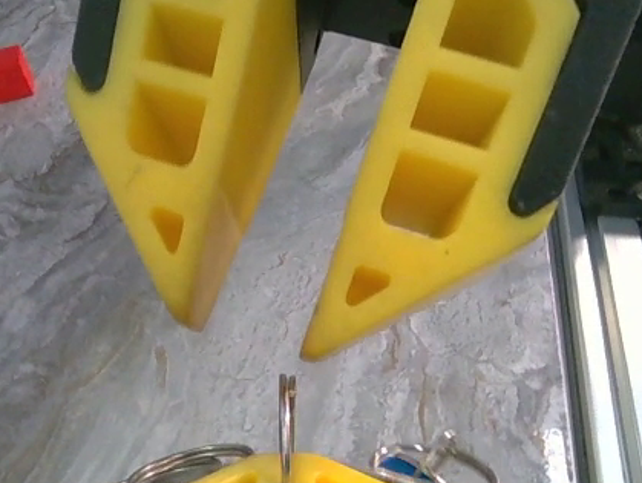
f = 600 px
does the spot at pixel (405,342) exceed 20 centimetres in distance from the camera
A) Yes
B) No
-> A) Yes
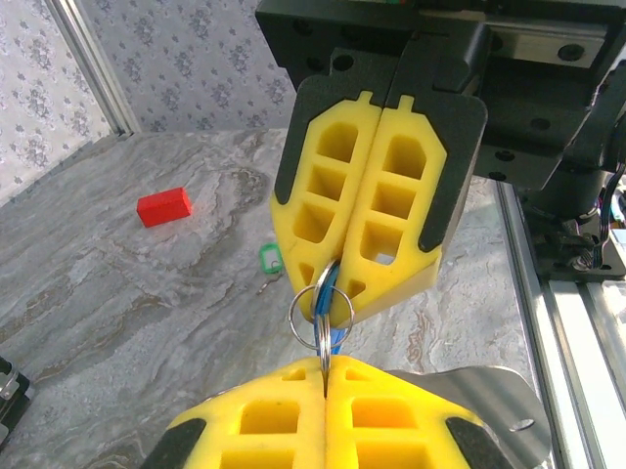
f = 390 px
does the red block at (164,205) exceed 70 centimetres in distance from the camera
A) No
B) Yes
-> A) No
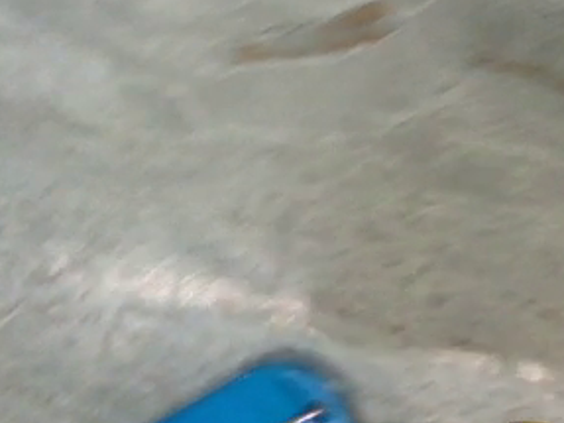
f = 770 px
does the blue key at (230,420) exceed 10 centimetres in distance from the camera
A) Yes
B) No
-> A) Yes
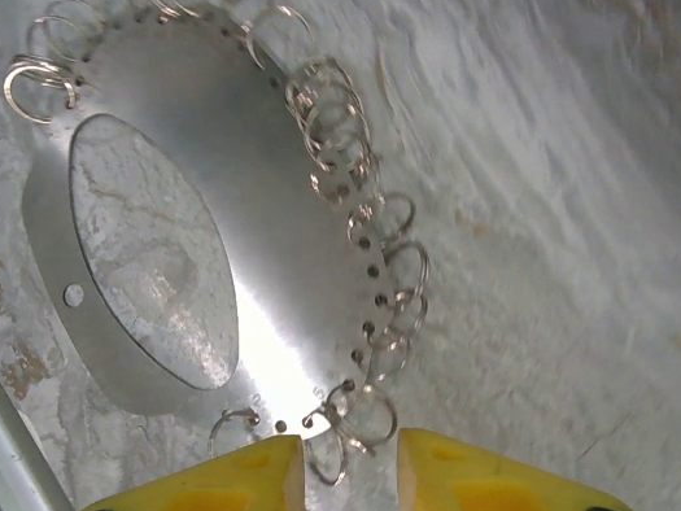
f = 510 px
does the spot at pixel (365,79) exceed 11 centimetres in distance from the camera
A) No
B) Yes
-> B) Yes
